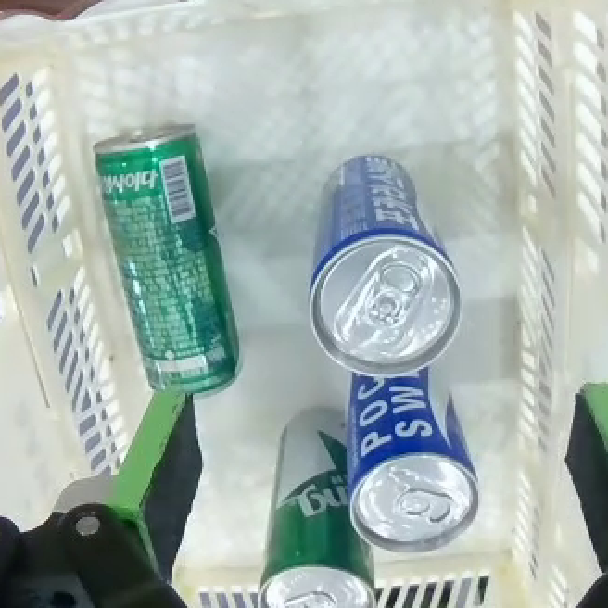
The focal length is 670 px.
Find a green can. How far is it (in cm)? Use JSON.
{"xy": [152, 173], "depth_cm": 29.1}
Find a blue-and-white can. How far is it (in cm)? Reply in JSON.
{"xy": [412, 473], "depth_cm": 24.1}
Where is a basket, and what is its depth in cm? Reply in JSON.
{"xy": [547, 52], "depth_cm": 26.3}
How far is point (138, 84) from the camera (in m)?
0.325
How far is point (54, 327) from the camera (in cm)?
29.7
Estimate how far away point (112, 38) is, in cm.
31.1
